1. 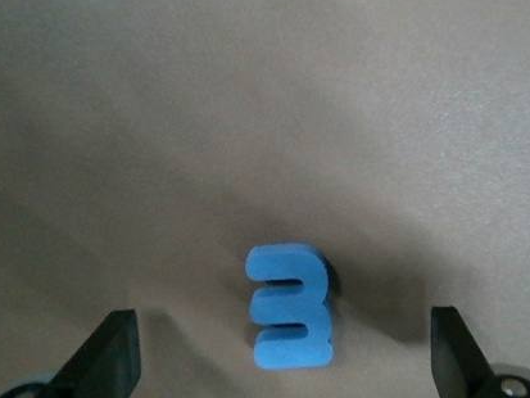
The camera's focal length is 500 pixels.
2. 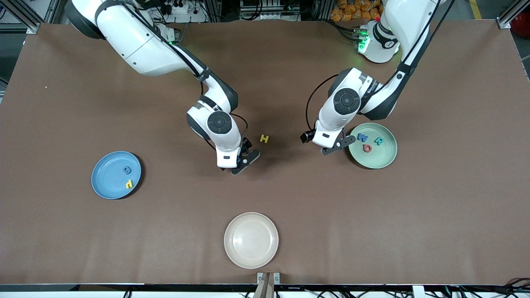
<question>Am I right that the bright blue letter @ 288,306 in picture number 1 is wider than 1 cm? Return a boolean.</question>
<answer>True</answer>
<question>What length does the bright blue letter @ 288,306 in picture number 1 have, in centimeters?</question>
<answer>3.8</answer>
